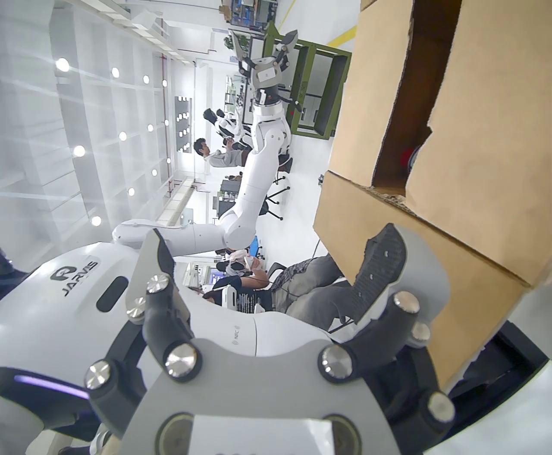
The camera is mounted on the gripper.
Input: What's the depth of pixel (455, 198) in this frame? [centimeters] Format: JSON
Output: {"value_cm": 14.4}
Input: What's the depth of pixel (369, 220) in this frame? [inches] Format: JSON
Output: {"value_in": 9.6}
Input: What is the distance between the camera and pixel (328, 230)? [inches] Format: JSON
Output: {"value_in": 13.8}
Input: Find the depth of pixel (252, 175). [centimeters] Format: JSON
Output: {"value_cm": 56.6}
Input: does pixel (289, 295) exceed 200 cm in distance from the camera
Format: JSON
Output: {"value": false}
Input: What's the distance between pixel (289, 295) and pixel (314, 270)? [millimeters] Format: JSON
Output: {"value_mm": 219}
